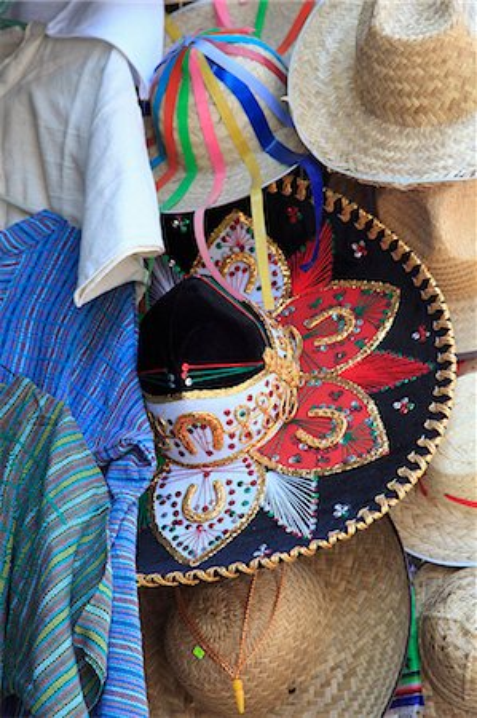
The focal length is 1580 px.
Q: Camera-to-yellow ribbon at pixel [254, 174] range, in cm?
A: 172 centimetres
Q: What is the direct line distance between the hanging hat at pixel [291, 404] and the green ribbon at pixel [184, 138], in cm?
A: 31 centimetres
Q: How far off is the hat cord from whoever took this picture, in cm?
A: 167 centimetres
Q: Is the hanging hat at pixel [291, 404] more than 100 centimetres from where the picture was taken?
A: Yes
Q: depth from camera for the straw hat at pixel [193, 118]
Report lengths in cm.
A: 170 centimetres
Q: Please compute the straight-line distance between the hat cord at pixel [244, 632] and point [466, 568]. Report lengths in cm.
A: 29 centimetres
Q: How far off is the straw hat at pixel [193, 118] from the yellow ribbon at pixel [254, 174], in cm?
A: 9 centimetres
